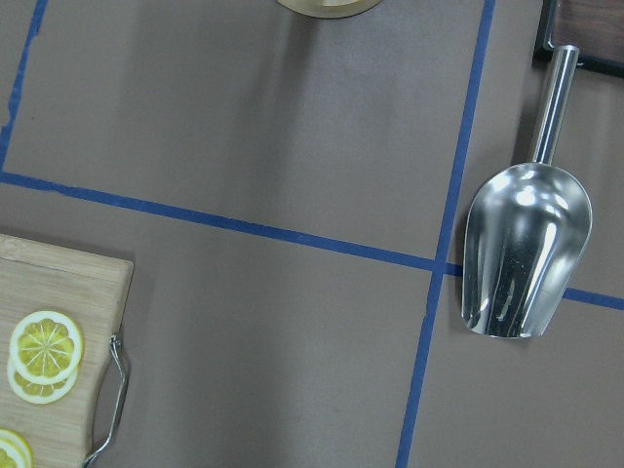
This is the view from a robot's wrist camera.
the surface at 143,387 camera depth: 386 mm
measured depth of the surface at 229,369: 388 mm
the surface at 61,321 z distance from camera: 368 mm
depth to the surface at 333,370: 388 mm
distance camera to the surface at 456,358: 389 mm
